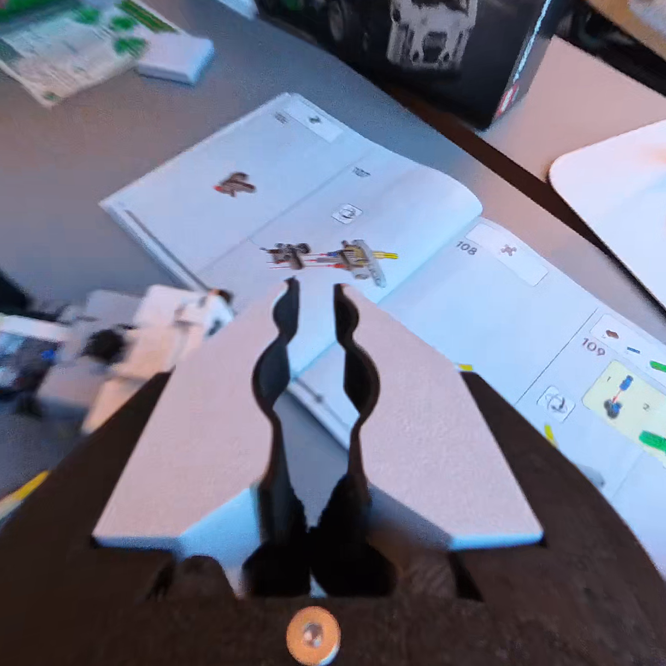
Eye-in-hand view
Pixel (x=613, y=106) — depth?
Answer: 0.37 meters
Please determine how far apart pixel (x=298, y=175) and pixel (x=40, y=99) are.
Answer: 0.23 meters
What's the z-distance of pixel (x=298, y=175) from the camera?
Answer: 0.32 meters
